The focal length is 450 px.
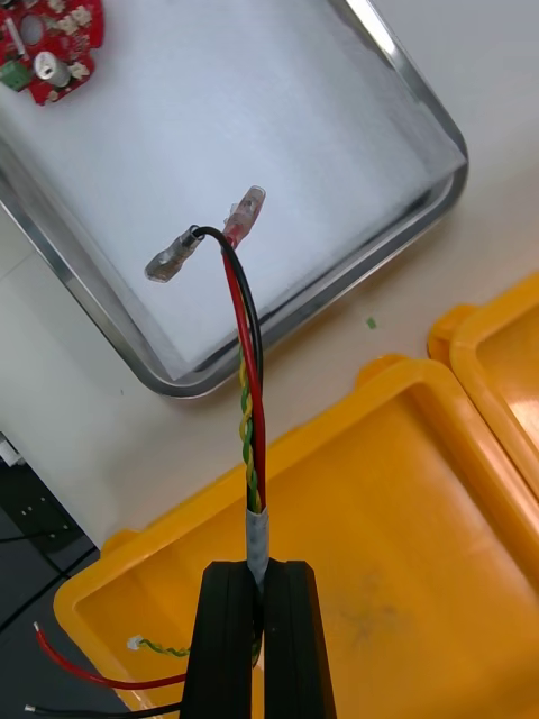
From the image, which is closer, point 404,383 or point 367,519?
point 404,383

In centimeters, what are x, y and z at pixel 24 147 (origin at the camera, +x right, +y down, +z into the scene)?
(-16.8, -15.1, 31.2)

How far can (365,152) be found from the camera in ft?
0.978

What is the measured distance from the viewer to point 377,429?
0.328m

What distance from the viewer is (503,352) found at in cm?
31.4

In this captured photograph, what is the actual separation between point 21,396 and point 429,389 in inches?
11.84

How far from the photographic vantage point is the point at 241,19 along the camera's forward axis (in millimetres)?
290

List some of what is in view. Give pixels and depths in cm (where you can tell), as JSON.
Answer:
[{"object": "metal tray", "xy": [445, 188], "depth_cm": 27.2}, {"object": "red-and-black cable", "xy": [253, 382]}]

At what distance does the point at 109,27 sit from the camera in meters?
0.296

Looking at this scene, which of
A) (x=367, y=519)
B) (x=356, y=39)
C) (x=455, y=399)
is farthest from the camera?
(x=367, y=519)

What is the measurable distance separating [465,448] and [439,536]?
0.099m

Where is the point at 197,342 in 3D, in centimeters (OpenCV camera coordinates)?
(-4.6, -1.2, 32.5)

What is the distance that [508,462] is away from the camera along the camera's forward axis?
261 mm

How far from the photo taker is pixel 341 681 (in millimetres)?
360

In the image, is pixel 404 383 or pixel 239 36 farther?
pixel 239 36

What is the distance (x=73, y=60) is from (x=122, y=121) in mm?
47

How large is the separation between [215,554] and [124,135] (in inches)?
12.61

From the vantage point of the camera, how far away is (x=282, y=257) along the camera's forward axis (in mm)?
311
